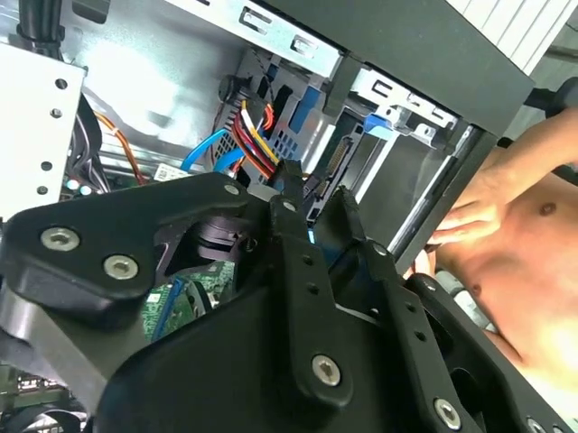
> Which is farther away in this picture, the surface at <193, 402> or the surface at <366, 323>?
The surface at <366, 323>.
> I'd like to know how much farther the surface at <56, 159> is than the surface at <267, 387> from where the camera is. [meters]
0.06 meters.
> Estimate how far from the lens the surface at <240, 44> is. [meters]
0.29 meters.
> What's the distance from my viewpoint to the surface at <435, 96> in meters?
0.18 meters.
